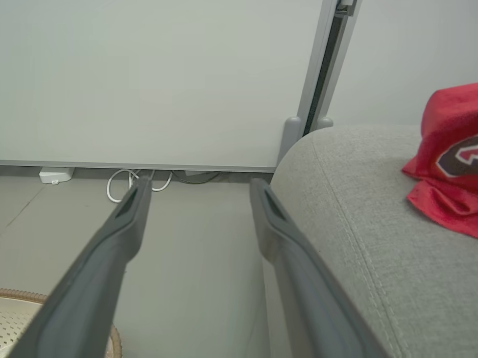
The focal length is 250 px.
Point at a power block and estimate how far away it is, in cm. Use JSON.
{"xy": [56, 175], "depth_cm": 78.3}
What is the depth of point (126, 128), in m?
0.674
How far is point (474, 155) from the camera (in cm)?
17.5
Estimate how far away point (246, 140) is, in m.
0.679
